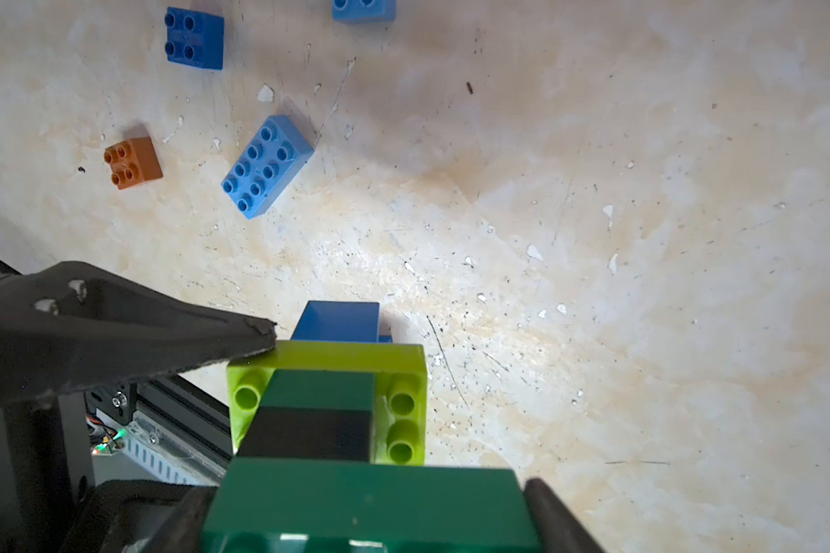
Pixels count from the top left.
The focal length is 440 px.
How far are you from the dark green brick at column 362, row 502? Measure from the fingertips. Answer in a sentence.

The dark green brick at column 362, row 502 is located 0.009 m from the end effector's fingertips.

